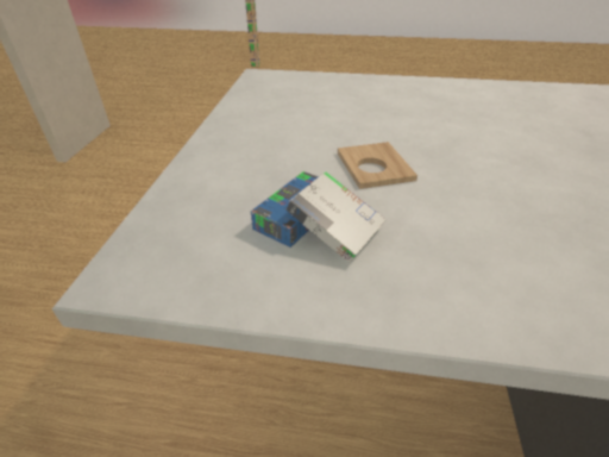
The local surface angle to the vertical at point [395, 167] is 90°.
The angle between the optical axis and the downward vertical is 50°.
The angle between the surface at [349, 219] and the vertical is 67°.
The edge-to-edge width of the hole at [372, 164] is 0.040 m.
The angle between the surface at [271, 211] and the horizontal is 0°.
